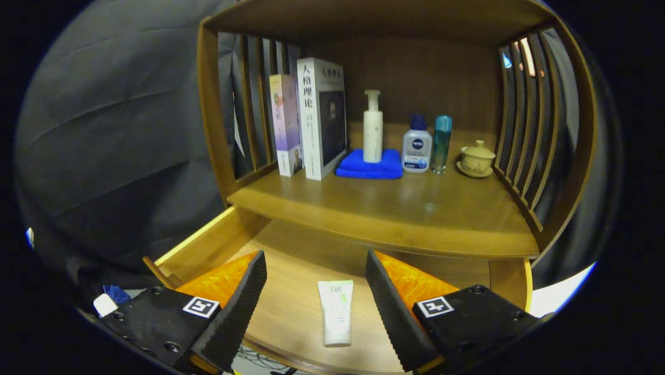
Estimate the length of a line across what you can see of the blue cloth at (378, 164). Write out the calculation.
Physical size ~ 12.5 cm
Opposite edges: (340, 164), (400, 164)
Apparent size = 400 - 340 = 60 px
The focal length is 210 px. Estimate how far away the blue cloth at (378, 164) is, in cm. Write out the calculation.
Distance from the camera = focal length * physical size / apparent size = 210 * 12.5 / 60 = 43.8 cm
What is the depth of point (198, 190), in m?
0.898
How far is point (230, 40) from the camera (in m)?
0.770
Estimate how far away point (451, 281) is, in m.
0.246
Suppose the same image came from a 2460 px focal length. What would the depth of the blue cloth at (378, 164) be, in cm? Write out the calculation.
Distance from the camera = focal length * physical size / apparent size = 2460 * 12.5 / 60 = 512.5 cm
